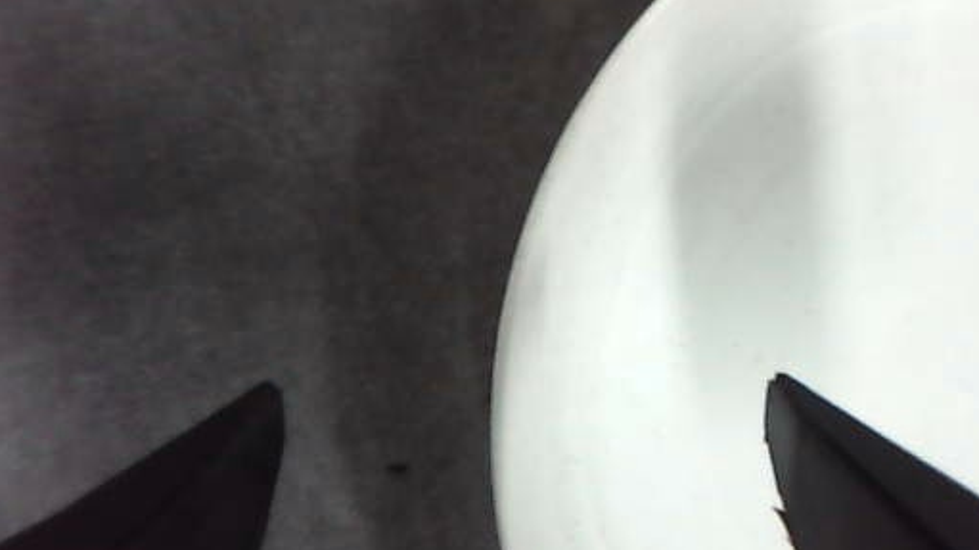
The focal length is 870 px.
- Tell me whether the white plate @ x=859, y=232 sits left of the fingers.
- No
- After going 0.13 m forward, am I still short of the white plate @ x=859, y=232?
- No
